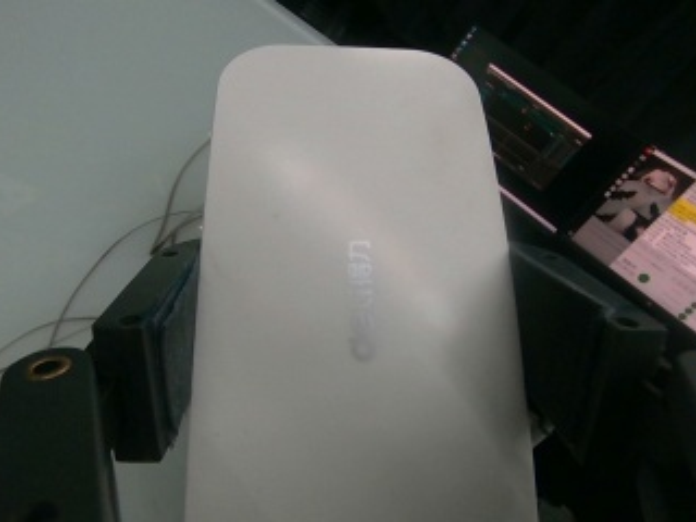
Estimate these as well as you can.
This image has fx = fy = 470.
### Between the monitor seen at (638,207) and the eraser seen at (349,294), how far is it? (in centimeters) Just the number.
160.8

### How much distance separates the camera from the eraser seen at (349,294)? (in centimeters) Just the number.
9.0

### Which is nearer to us in this shot, the spot at (164,279) or the monitor seen at (638,207)?
spot at (164,279)

### Tell me the distance between the spot at (164,279) and the spot at (322,307). (in centimeters) Just the number.
2.9

### How distant is the spot at (296,220) from the spot at (590,359)? (in centimeters) Just the number.
5.5

### i need the depth for the spot at (214,431)
(in centimeters) Just the number.
8.2

### Is distance camera to the spot at (296,220) smaller than 12 cm?
yep

